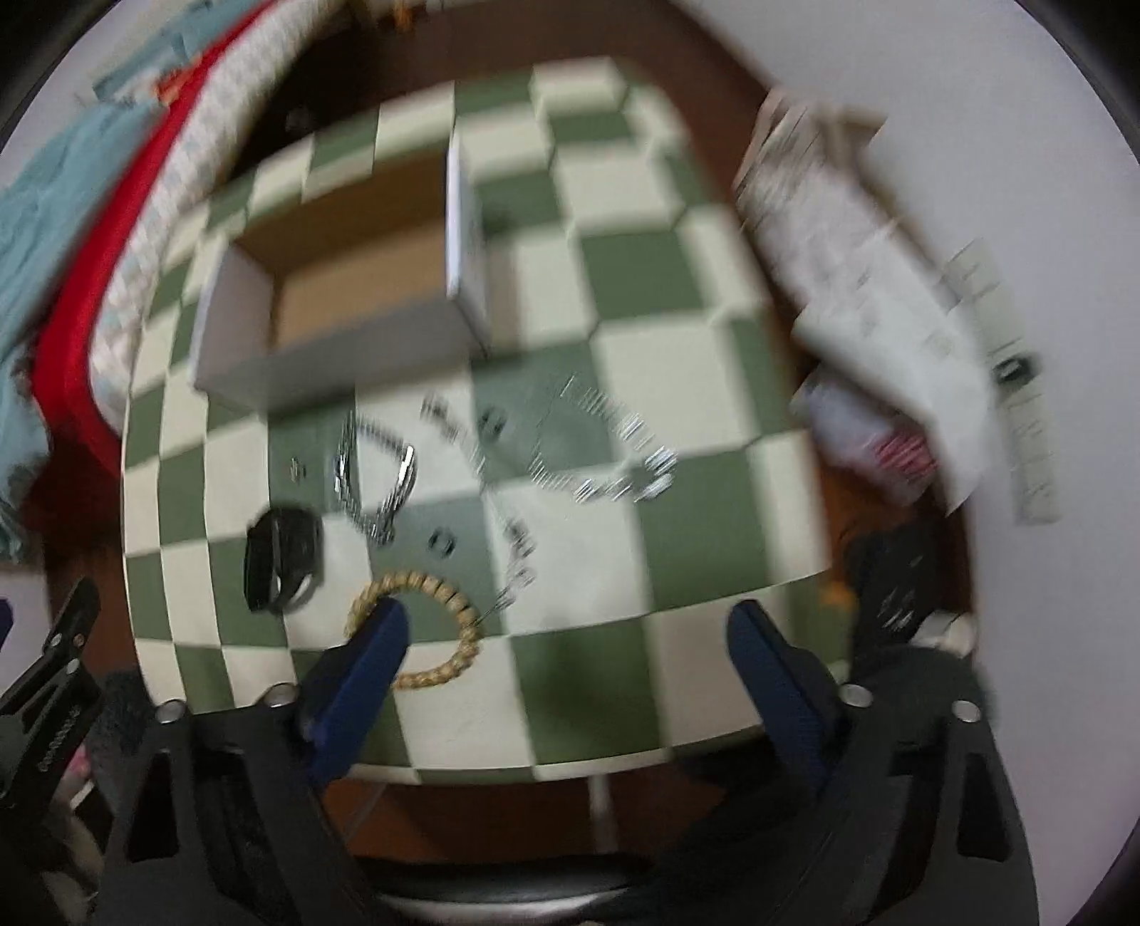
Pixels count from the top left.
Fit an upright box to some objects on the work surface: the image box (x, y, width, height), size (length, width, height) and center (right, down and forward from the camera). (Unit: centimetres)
- black watch: [244, 506, 77, 110], [6.8, 5.9, 3.1], [-17.8, 5.9, 21.9] cm
- white cardboard box: [190, 142, 299, 270], [19.3, 13.7, 7.2], [-14.4, -11.4, 22.5] cm

